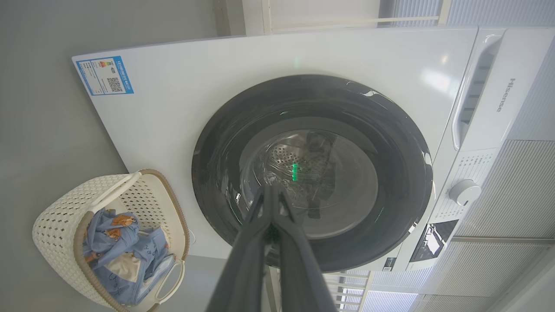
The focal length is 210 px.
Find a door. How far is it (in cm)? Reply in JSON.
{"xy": [216, 173], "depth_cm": 42.8}
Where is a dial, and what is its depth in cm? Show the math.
Pixel: (464, 192)
Endpoints: (455, 202), (474, 182)
Span in the image = √((474 - 455)² + (202 - 182)²) = 28 px
Actual span ≈ 5.0 cm
Depth = focal length × actual span / span in the image = 210 × 5.0 / 28 = 37.5 cm
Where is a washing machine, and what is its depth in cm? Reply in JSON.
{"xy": [173, 108], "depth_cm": 39.6}
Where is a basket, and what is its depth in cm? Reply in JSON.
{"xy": [56, 216], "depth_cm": 33.0}
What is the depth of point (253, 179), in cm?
49.8
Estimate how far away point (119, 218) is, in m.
0.421
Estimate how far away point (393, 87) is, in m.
0.329
